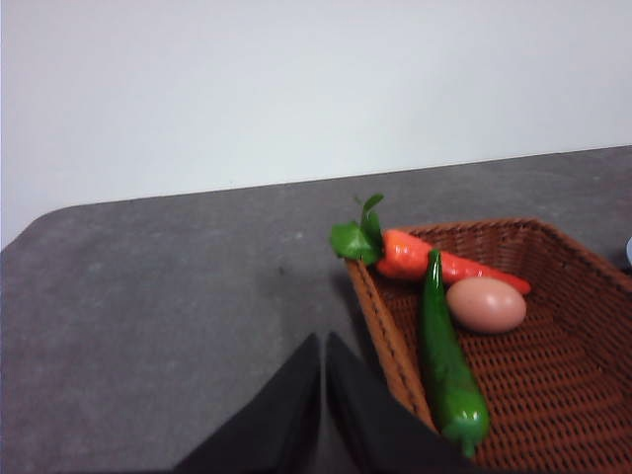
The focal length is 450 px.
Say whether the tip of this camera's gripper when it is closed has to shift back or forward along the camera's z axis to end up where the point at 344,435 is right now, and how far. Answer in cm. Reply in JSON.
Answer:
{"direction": "back", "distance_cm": 2.8}

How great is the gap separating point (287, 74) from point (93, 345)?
0.46 m

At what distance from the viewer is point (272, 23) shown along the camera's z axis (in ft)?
2.09

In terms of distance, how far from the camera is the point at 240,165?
0.72m

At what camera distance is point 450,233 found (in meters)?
0.43

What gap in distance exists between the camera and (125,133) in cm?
66.6

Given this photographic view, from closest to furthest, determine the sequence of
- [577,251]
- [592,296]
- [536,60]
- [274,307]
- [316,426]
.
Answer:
[316,426] < [592,296] < [577,251] < [274,307] < [536,60]

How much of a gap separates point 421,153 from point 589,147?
0.34 meters

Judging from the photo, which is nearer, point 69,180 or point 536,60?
point 69,180

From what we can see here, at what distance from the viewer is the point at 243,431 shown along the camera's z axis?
0.250 ft

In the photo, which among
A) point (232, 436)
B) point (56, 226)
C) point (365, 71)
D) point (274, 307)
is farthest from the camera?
point (365, 71)

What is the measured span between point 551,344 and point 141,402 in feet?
1.03

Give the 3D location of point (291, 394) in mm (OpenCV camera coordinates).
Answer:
(-6, 31, 88)

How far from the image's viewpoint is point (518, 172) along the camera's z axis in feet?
2.45

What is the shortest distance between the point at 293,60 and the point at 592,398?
1.858ft

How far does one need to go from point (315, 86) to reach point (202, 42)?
17.2 centimetres

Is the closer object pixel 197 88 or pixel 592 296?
pixel 592 296

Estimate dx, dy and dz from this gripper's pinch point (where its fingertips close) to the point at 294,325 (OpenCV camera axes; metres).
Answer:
(-0.027, 0.050, 0.283)

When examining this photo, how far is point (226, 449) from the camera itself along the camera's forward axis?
0.234 ft

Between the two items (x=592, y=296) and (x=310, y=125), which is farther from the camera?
(x=310, y=125)

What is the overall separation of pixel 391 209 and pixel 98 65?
45.1cm

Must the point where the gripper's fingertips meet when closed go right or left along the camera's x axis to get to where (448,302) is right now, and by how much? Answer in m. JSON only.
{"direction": "right", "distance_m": 0.100}

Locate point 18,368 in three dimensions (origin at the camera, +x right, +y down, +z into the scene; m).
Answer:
(-0.251, 0.108, 0.370)

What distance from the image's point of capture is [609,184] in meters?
0.68

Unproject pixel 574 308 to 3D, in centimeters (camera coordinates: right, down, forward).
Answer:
(20.3, 5.8, 36.5)

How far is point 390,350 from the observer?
27.9 centimetres

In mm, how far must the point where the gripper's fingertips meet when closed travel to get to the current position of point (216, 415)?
230
